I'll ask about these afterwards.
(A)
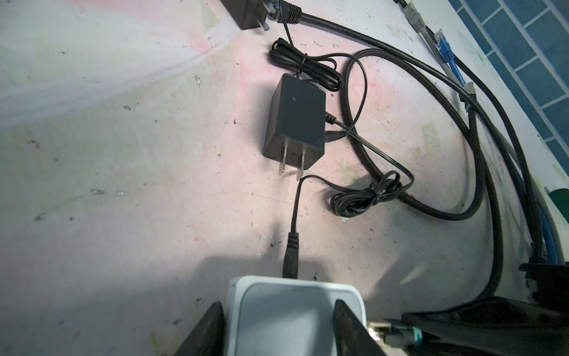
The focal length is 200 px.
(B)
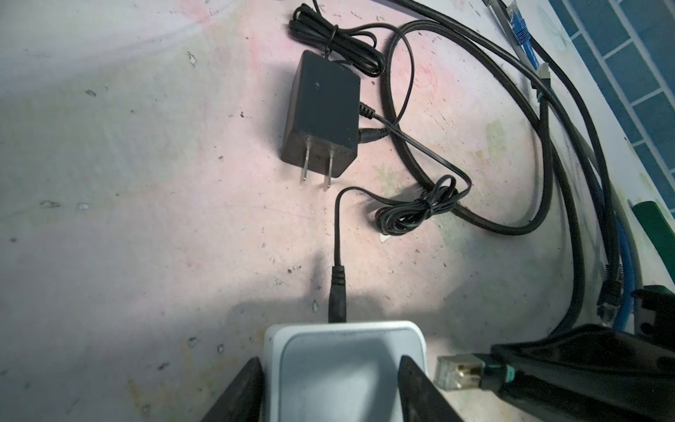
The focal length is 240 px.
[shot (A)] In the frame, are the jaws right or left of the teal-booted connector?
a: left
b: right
a: left
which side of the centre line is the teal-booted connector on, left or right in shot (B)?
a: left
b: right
b: right
